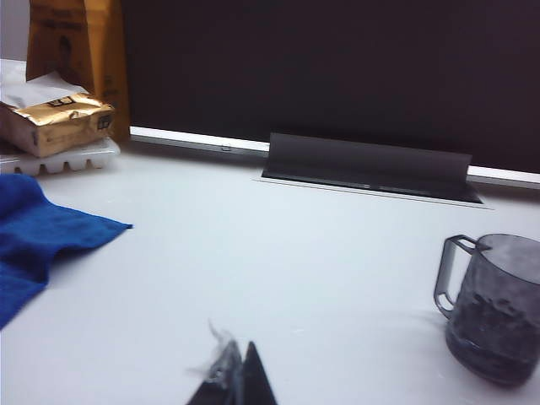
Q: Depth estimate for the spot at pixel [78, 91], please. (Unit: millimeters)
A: 614 millimeters.
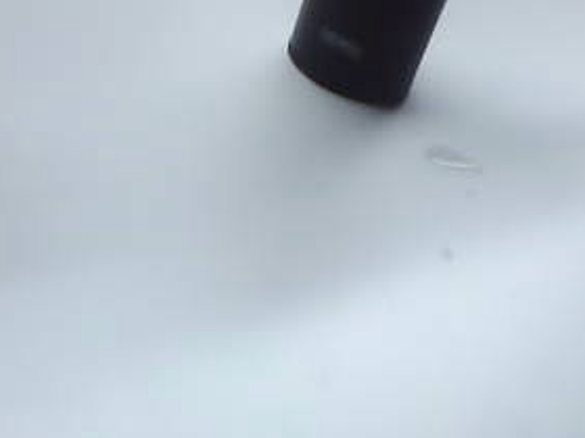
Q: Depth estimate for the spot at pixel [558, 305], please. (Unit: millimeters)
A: 376 millimeters.
